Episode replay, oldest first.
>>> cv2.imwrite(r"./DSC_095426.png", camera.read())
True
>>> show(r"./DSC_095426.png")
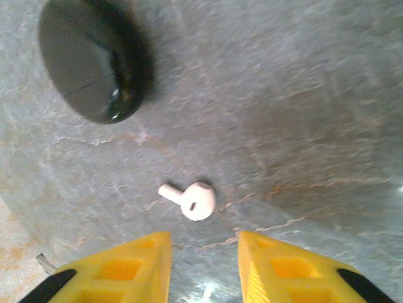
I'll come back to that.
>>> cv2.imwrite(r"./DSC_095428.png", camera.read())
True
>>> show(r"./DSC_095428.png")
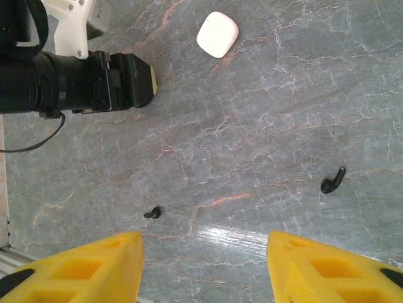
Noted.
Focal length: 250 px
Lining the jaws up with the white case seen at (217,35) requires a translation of 1.5 cm to the right and 6.7 cm up.
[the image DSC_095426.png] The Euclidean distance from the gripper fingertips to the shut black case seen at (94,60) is 7.7 cm.
